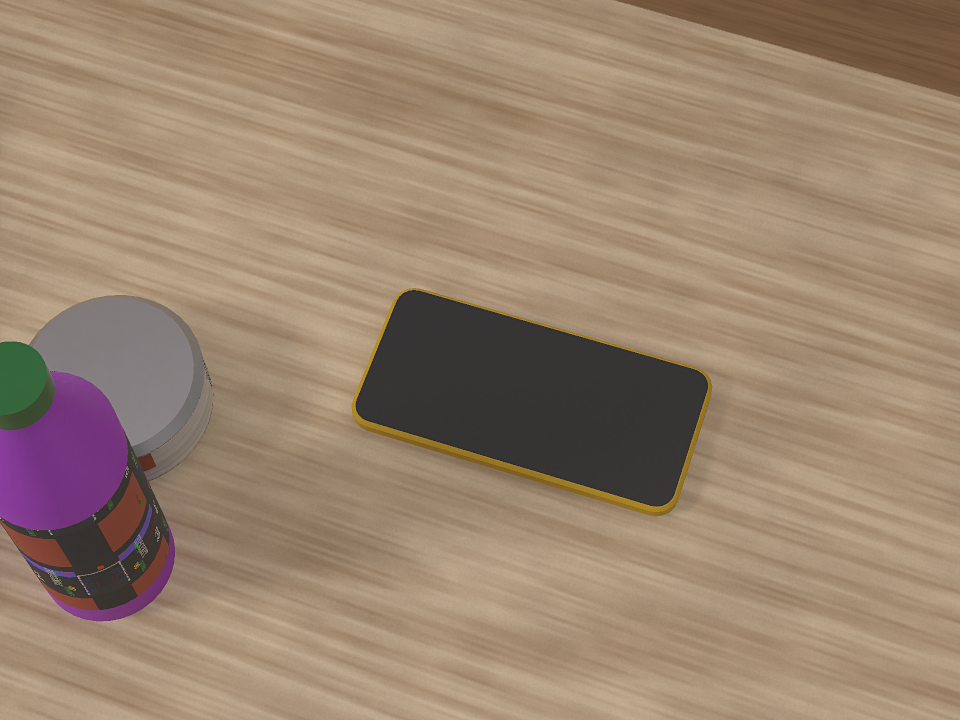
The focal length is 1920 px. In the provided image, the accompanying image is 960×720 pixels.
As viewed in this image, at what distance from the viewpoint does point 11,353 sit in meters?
0.701

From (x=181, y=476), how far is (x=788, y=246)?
30.7 centimetres

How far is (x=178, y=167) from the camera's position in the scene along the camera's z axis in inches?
37.45

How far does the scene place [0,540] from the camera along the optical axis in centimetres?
86.5

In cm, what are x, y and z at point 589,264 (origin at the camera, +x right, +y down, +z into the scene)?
(5.2, -4.6, 92.0)

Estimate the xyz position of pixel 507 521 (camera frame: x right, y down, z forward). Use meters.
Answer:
(0.012, 0.072, 0.862)

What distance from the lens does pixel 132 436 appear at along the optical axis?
84.7 centimetres

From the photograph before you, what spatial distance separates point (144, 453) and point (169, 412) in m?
0.021

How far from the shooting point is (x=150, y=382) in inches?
33.82

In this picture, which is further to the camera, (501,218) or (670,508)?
(501,218)

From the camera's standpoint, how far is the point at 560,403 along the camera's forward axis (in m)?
0.878

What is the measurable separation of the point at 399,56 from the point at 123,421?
25.0 centimetres

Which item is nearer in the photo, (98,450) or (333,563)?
(98,450)

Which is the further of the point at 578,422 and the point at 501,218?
the point at 501,218

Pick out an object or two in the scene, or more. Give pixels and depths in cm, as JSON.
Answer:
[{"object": "bottle", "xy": [77, 492], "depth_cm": 73.3}]

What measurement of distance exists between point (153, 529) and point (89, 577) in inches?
1.35

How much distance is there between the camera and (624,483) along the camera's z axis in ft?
2.819

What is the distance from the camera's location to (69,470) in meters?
0.726
